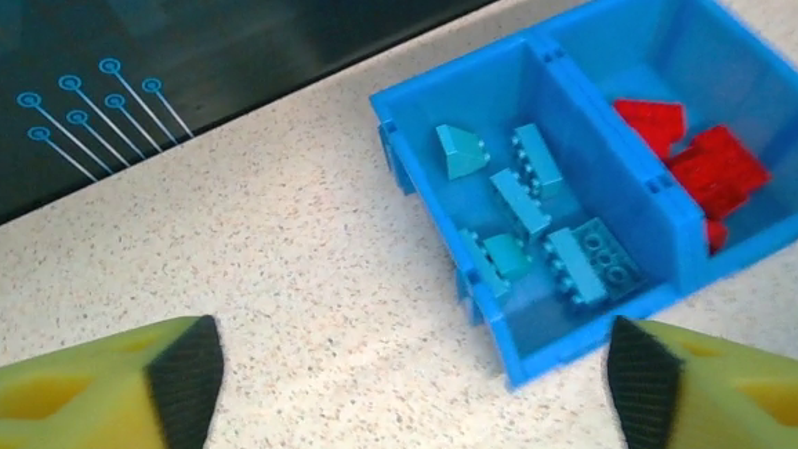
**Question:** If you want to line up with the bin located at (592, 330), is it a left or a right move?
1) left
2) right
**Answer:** 2)

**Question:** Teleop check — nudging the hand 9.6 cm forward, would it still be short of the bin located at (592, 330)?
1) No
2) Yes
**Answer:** 2)

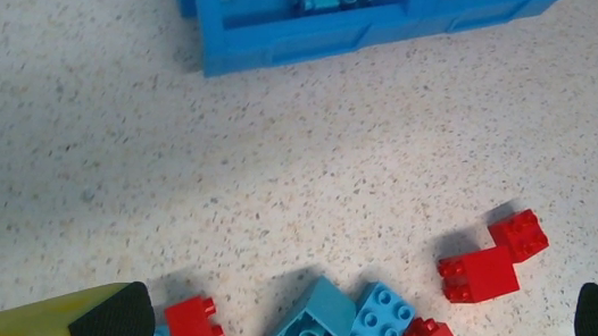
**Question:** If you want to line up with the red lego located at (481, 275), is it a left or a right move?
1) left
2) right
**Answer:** 2)

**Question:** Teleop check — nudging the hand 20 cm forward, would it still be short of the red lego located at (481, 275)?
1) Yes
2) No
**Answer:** 2)

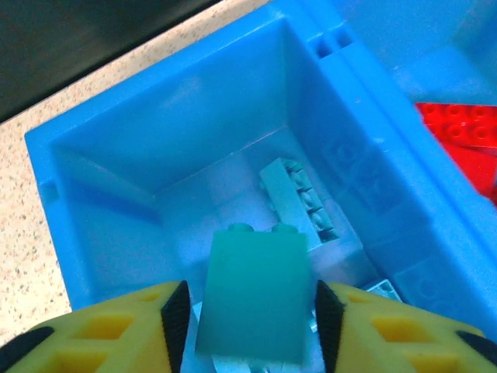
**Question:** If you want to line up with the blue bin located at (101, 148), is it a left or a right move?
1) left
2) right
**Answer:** 1)

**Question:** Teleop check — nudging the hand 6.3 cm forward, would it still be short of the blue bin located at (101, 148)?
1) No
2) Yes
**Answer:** 2)

